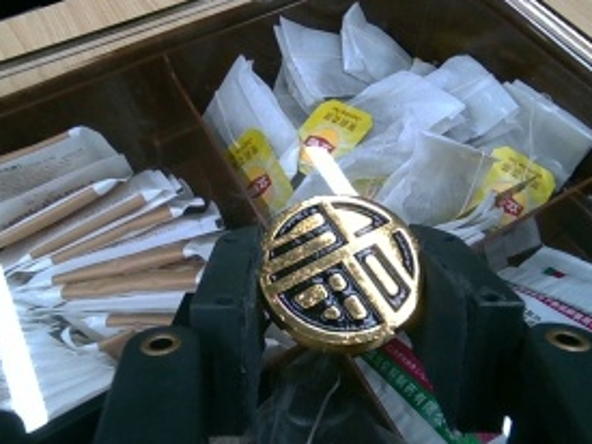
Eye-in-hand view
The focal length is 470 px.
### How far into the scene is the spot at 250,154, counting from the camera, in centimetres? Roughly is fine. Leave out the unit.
17

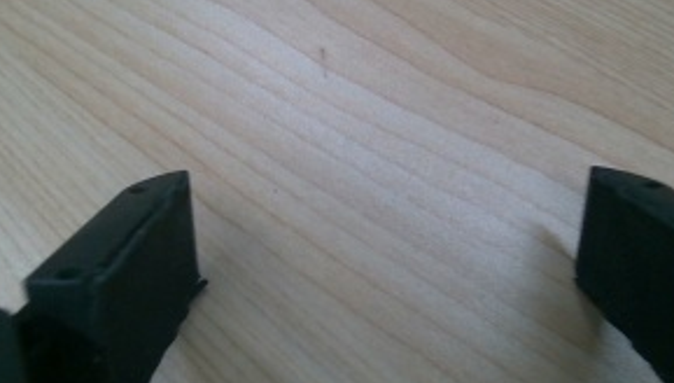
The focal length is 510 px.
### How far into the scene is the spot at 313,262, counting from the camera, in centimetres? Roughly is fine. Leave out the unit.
11

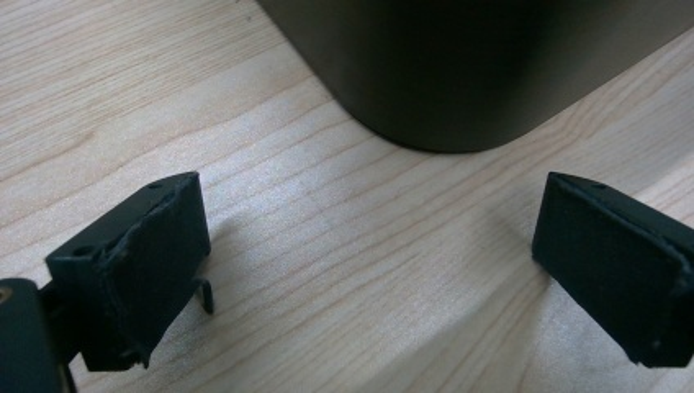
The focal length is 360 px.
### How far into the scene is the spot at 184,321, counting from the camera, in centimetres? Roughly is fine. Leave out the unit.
9

